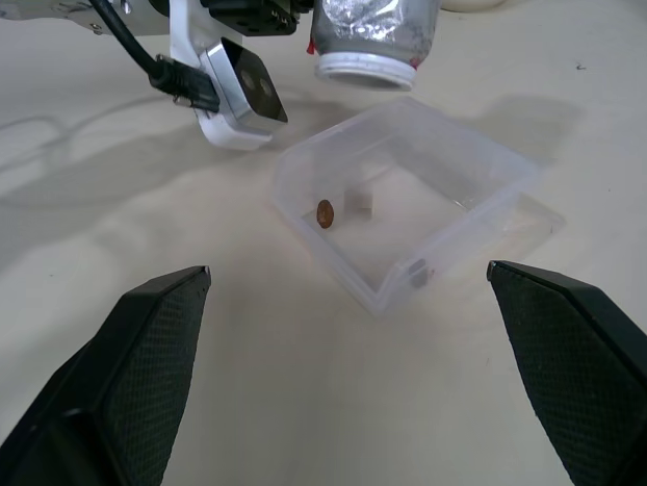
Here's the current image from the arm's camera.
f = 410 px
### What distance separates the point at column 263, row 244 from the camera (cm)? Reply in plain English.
The distance from the camera to the point at column 263, row 244 is 24 cm.

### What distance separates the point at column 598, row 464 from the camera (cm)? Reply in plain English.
The distance from the camera to the point at column 598, row 464 is 7 cm.

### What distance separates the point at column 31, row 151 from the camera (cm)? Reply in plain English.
The distance from the camera to the point at column 31, row 151 is 32 cm.

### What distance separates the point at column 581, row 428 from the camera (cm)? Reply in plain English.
The distance from the camera to the point at column 581, row 428 is 7 cm.

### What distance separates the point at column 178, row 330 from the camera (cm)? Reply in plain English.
The distance from the camera to the point at column 178, row 330 is 8 cm.

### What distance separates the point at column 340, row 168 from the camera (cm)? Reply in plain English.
The distance from the camera to the point at column 340, row 168 is 28 cm.

